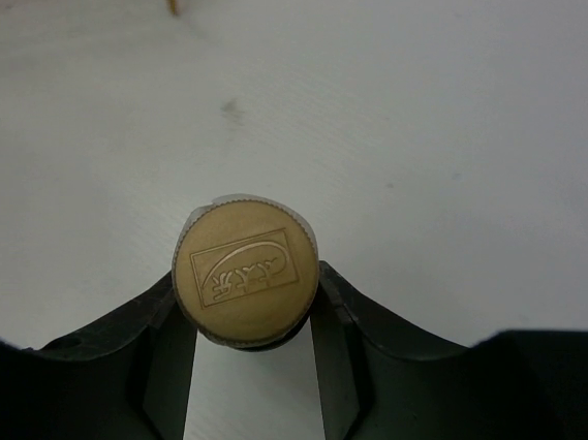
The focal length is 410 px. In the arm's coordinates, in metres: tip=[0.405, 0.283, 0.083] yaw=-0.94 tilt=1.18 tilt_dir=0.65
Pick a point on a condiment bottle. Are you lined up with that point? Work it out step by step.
Condiment bottle: pixel (245, 274)
Spot straight below the gripper: (253, 268)
Gap right in the picture ≈ 0.001 m
Gap up in the picture ≈ -0.011 m
Picture right, in the arm's axes = (cos(yaw), sin(yaw)) = (cos(-0.94), sin(-0.94)) = (0.590, -0.808)
Picture up, in the arm's axes = (-sin(yaw), cos(yaw)) = (0.808, 0.590)
Move = gap right × picture right + gap up × picture up = 0.001 × (0.590, -0.808) + (-0.011) × (0.808, 0.590) = (-0.008, -0.007) m
Goal = tip + move = (0.405, 0.283) + (-0.008, -0.007) = (0.397, 0.276) m
Distance to move = √((-0.008)² + (-0.007)²) = 0.011 m
Lined up (within 0.02 m)? 0.011 < 0.02, so yes
